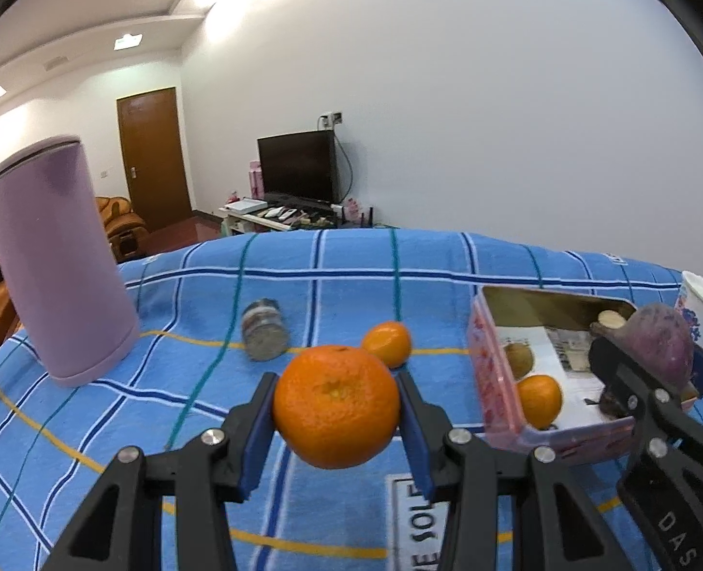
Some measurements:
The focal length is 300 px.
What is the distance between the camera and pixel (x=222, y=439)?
0.070 metres
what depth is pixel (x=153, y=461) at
0.059 metres
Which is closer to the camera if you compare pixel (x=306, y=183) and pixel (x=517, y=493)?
pixel (x=517, y=493)
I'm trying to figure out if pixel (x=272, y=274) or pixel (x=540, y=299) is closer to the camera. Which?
pixel (x=540, y=299)
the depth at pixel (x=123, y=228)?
2.383 metres
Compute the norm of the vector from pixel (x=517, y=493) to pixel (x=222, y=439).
0.087 metres
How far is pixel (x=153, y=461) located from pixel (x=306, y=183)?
1.877 metres
